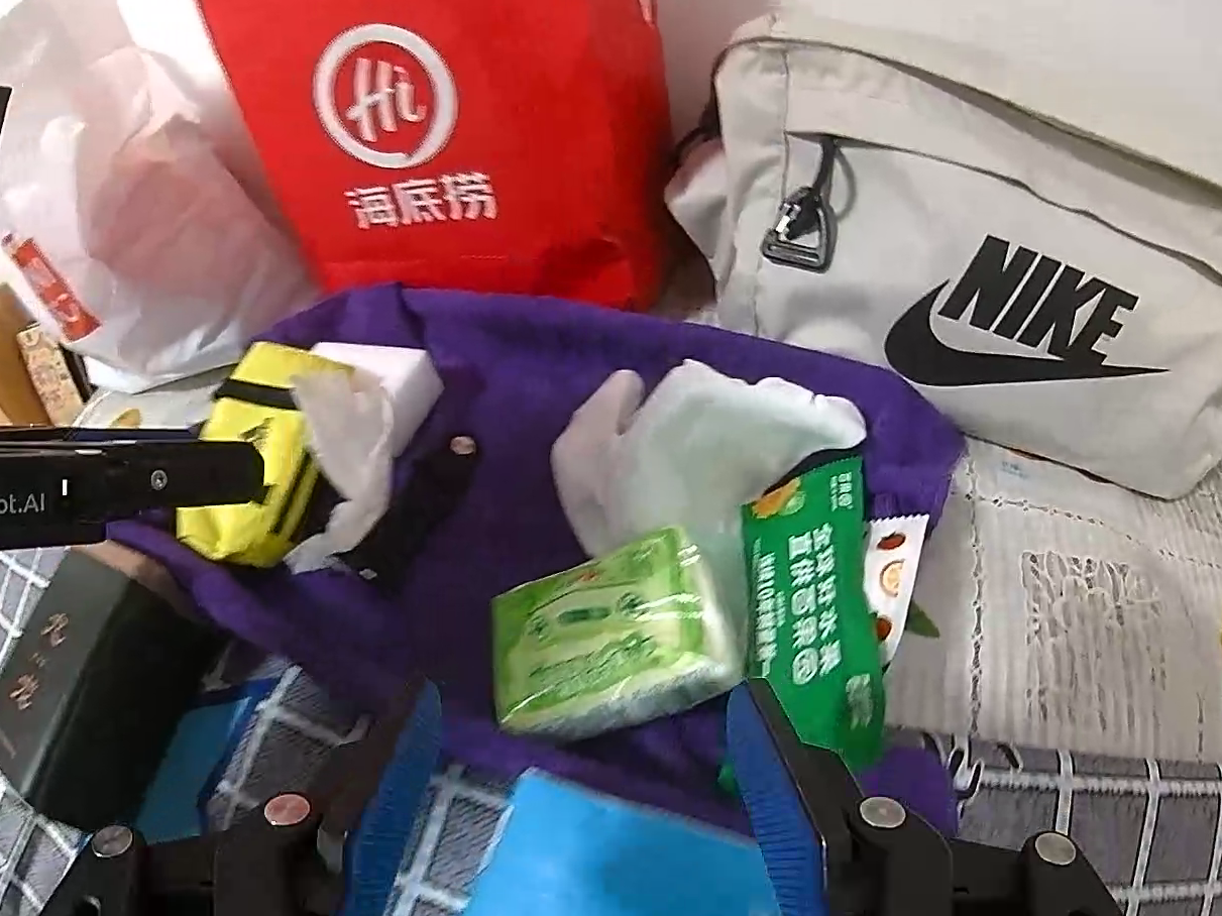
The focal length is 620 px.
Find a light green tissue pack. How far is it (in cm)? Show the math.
Location: (623, 643)
Edges: (494, 686), (721, 602)
Apparent size = sqrt((721 - 494)^2 + (686 - 602)^2) = 242 px
Physical size ≈ 7.6 cm
Depth = focal length * physical size / apparent size = 620 * 7.6 / 242 = 19.5 cm
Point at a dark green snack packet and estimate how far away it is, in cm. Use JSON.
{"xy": [814, 602], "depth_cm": 18.7}
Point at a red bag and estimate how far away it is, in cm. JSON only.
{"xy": [461, 98], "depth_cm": 24.0}
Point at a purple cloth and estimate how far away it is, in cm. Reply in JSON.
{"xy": [532, 411], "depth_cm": 30.2}
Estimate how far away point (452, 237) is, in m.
0.312
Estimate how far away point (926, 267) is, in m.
0.215
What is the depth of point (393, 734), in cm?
9.5
